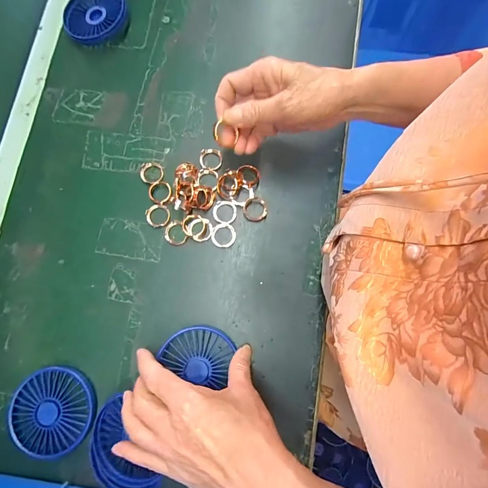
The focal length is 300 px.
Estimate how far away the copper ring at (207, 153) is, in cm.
36.2
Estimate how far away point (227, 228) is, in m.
0.34
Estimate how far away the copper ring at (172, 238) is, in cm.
34.7
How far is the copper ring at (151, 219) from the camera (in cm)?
35.2
